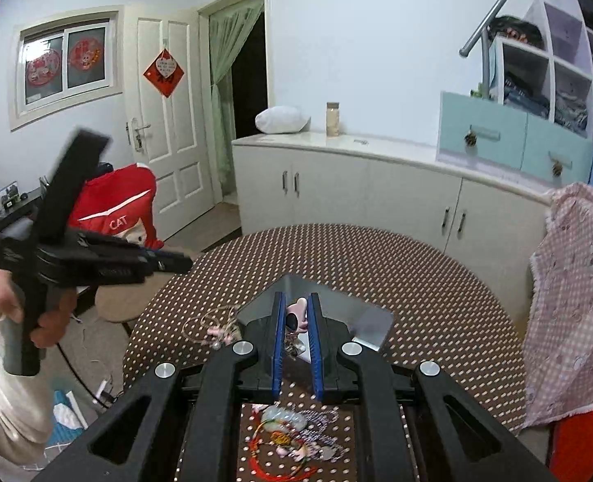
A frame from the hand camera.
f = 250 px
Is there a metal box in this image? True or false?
True.
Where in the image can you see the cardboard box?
I don't see the cardboard box anywhere in the frame.
